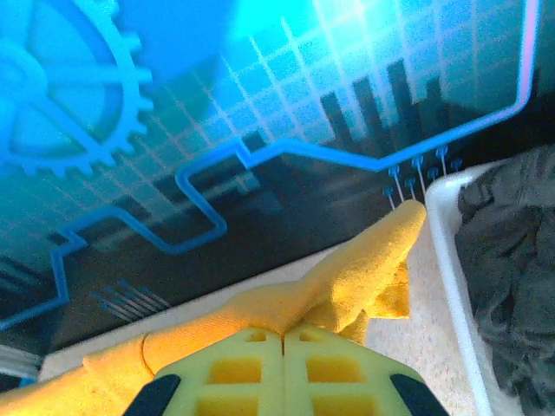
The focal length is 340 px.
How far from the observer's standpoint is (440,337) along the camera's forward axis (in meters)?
0.469

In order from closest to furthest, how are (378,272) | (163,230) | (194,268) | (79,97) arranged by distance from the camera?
(378,272), (79,97), (163,230), (194,268)

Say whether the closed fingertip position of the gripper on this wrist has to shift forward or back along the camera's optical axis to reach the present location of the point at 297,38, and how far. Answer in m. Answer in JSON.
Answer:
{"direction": "forward", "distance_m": 0.270}

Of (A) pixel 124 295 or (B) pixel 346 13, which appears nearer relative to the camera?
(B) pixel 346 13

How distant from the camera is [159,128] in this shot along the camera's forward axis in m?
0.424

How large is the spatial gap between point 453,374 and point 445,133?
326 mm

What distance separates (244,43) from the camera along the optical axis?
36.2 cm

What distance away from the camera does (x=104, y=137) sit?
16.68 inches

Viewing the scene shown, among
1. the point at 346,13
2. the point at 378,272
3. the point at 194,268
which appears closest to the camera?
the point at 378,272

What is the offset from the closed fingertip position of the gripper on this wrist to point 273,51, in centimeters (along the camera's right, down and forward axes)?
(-0.7, -21.0, 27.8)

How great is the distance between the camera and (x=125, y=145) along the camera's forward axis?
43.5cm

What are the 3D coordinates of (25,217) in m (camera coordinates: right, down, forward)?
(-0.379, 0.008, 0.503)

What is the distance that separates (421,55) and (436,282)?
32.4cm

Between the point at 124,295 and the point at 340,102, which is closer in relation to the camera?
the point at 340,102

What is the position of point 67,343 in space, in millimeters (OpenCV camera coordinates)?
(-505, 316, 801)

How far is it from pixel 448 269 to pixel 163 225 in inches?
16.61

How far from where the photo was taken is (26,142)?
1.365ft

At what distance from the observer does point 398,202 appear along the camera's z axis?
0.571 m

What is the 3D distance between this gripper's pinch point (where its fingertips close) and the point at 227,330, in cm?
1.7

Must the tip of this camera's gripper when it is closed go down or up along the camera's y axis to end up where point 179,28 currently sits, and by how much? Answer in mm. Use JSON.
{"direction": "up", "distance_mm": 222}

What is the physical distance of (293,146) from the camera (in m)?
0.467

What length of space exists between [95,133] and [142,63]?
0.116 meters

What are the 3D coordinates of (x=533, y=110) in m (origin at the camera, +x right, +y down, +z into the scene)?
(0.352, -0.140, 0.464)

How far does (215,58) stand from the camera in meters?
0.369

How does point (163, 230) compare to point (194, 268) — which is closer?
point (163, 230)

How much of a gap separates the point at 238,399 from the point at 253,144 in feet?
1.374

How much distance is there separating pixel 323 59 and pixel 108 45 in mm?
230
